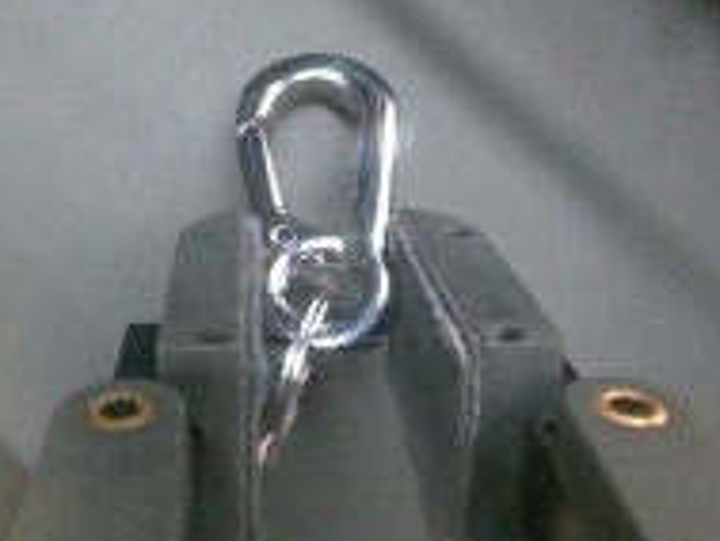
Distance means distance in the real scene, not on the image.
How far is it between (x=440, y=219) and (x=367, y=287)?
1.3 centimetres

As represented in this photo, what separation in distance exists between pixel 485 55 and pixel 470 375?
0.229ft

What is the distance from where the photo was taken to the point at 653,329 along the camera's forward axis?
0.135 m

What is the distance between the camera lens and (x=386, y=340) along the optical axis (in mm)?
106

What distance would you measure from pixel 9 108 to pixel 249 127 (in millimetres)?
39

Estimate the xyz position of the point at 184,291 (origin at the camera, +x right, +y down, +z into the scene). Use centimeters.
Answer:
(-1.8, 0.2, 8.4)

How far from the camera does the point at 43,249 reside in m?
0.121

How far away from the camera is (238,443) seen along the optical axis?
0.249 feet

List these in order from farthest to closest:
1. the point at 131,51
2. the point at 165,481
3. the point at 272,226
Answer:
the point at 131,51, the point at 272,226, the point at 165,481

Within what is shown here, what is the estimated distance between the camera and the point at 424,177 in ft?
0.412

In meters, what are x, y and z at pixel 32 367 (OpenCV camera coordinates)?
(-0.049, 0.015, 0.120)

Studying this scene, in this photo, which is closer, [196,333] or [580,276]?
[196,333]

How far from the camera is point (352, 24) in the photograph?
12.9cm

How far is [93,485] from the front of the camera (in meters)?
0.061

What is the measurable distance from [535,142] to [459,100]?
0.014 metres

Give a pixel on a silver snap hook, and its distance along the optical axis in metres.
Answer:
[314, 180], 0.109 metres

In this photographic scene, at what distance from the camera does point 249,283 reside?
0.086 metres

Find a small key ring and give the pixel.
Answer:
(295, 348)

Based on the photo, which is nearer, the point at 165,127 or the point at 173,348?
the point at 173,348
